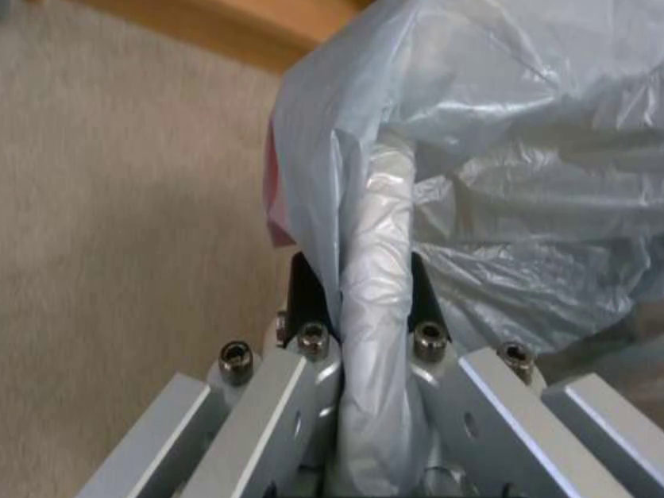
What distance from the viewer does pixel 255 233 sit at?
38.7 cm

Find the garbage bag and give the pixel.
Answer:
[377, 267]

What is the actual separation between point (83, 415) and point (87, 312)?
60 mm

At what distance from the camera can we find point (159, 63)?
1.288ft

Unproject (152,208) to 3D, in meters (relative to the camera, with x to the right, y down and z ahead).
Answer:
(-0.166, -0.028, 0.352)

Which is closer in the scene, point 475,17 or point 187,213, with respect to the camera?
point 475,17

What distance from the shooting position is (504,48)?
117 mm

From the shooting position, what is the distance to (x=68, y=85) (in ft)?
1.148

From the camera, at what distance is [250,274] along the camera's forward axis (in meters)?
0.372

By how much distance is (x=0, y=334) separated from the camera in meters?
0.279

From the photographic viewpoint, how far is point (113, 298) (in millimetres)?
318

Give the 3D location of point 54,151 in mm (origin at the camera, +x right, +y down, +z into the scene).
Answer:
(-246, -65, 330)

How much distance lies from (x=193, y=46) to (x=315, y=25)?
135 mm

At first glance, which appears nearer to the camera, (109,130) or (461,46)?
(461,46)

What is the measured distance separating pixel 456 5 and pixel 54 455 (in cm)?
33.0

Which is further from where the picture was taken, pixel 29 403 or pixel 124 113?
pixel 124 113

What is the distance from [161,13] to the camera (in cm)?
38.1

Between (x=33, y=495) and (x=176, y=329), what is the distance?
0.126 metres
